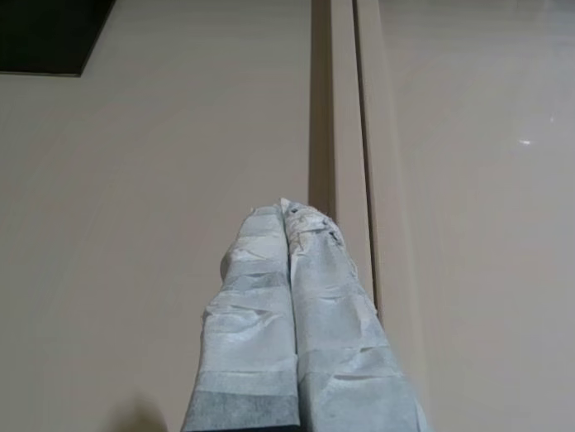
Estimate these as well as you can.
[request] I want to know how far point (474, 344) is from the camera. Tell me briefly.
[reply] Relative to the camera, point (474, 344) sits at a depth of 9.1in.
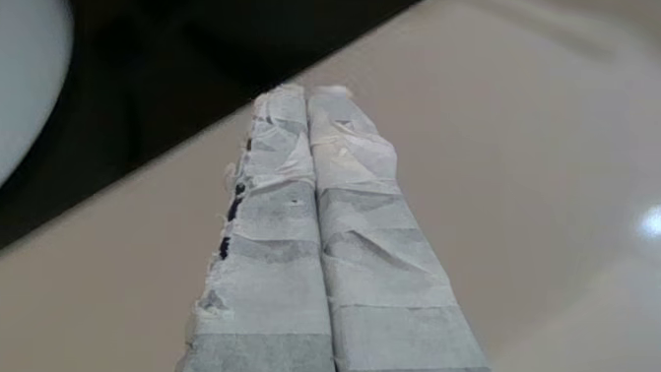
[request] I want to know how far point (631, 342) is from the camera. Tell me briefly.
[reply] Relative to the camera, point (631, 342) sits at a depth of 12.9in.
